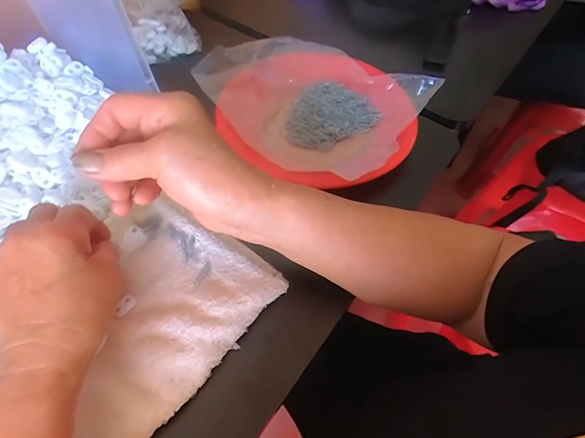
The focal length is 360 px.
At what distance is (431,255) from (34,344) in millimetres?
269

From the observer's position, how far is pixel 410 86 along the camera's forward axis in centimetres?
45.1

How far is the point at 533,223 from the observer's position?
801mm

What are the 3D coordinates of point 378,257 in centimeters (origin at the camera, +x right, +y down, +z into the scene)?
(6.5, 3.0, 27.5)

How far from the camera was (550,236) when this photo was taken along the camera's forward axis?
0.677 m

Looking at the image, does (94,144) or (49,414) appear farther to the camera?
(94,144)

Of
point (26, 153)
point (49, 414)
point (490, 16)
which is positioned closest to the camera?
point (49, 414)

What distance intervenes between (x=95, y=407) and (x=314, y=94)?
39.8 centimetres

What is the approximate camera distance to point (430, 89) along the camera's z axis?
0.438 meters

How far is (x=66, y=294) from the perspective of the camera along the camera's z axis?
0.727 ft

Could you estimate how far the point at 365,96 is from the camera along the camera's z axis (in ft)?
1.549

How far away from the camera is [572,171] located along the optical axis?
2.389 ft

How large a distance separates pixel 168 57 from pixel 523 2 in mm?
620

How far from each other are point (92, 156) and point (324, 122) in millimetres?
274

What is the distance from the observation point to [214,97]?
41.6cm

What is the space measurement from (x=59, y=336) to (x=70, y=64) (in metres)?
0.324

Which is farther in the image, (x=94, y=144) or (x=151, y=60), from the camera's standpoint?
(x=151, y=60)

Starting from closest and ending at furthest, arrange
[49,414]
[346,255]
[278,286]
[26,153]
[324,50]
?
[49,414] < [346,255] < [278,286] < [26,153] < [324,50]

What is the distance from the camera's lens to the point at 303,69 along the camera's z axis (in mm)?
493

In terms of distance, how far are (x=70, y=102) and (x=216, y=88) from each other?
15.2cm

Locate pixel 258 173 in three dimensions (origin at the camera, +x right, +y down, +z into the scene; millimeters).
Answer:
(-24, -31, 250)

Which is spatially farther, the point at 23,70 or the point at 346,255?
the point at 23,70

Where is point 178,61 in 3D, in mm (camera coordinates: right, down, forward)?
(-163, -225, 519)
